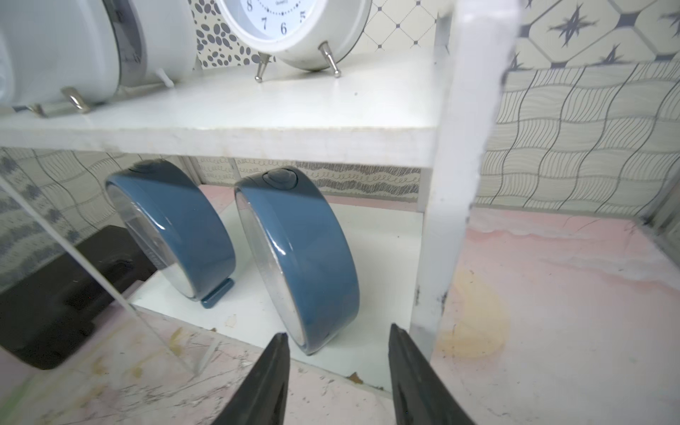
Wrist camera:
What distance separates the white two-tier shelf located at (x=294, y=140) from the table located at (x=551, y=294)? Answer in inches. Roughly is fine. 19 in.
What distance separates point (x=126, y=199) from point (x=416, y=410)? Answer in inches. Roughly is fine. 10 in.
What distance separates point (x=619, y=337) from point (x=330, y=393)? Answer in inches. Roughly is fine. 15 in.
What distance separates point (x=415, y=340) from point (x=571, y=52)? Answer in inches. Roughly is fine. 22 in.
In this image, which is closer: the table located at (x=551, y=294) or the white two-tier shelf located at (x=294, y=140)? The white two-tier shelf.
